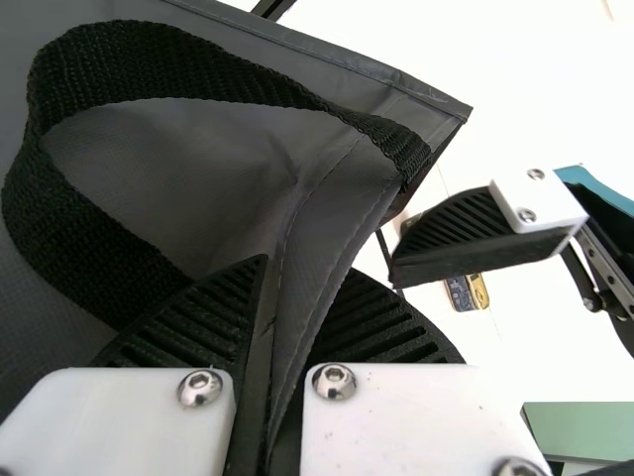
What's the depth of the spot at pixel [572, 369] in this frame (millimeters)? Somewhere near 766 mm.
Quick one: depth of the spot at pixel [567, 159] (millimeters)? Around 681 mm.
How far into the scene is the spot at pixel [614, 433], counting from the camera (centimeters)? It's roughly 130.4 cm from the lens.
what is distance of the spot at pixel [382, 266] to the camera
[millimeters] 595 mm, roughly.
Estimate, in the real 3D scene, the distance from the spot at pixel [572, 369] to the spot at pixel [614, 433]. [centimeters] About 84.1 cm.
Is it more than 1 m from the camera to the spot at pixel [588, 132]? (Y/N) N
